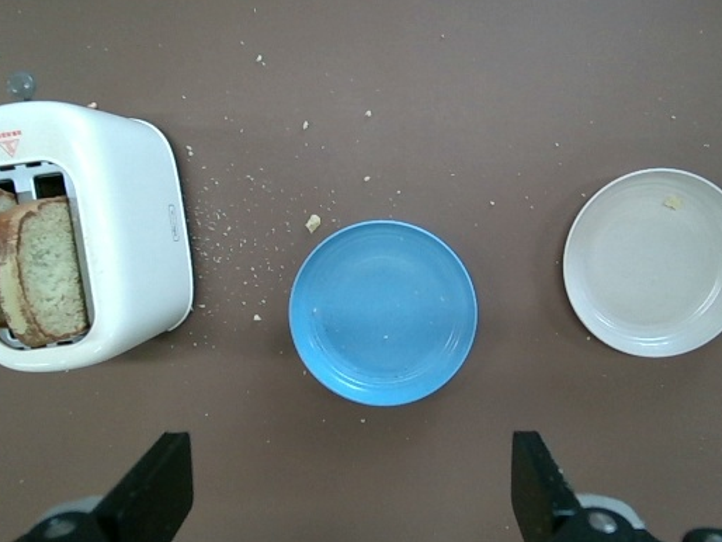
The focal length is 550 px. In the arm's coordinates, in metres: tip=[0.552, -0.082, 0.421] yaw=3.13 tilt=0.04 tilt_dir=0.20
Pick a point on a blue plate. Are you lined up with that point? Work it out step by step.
Blue plate: pixel (384, 311)
Spot straight below the gripper: (393, 258)
Error right in the picture ≈ -0.011 m
Error up in the picture ≈ -0.057 m
Picture right, in the arm's axes = (cos(yaw), sin(yaw)) = (cos(3.13), sin(3.13)) = (-1.000, 0.012)
Picture up, in the arm's axes = (-sin(yaw), cos(yaw)) = (-0.012, -1.000)
Move = error right * picture right + error up * picture up = -0.011 * (-1.000, 0.012) + (-0.057) * (-0.012, -1.000) = (0.012, 0.057) m
Goal = tip + move = (0.552, -0.082) + (0.012, 0.057) = (0.564, -0.025) m
Distance to move = sqrt(0.012^2 + 0.057^2) = 0.058 m
Lined up (within 0.02 m)? 0.058 >= 0.02, so no
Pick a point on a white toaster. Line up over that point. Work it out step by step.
White toaster: pixel (131, 226)
Spot straight below the gripper: (393, 258)
Error right in the picture ≈ -0.221 m
Error up in the picture ≈ 0.047 m
Picture right, in the arm's axes = (cos(yaw), sin(yaw)) = (cos(3.13), sin(3.13)) = (-1.000, 0.012)
Picture up, in the arm's axes = (-sin(yaw), cos(yaw)) = (-0.012, -1.000)
Move = error right * picture right + error up * picture up = -0.221 * (-1.000, 0.012) + 0.047 * (-0.012, -1.000) = (0.220, -0.050) m
Goal = tip + move = (0.552, -0.082) + (0.220, -0.050) = (0.772, -0.132) m
Distance to move = sqrt(0.220^2 + (-0.050)^2) = 0.226 m
Lined up before the move (within 0.02 m)? 0.226 >= 0.02, so no
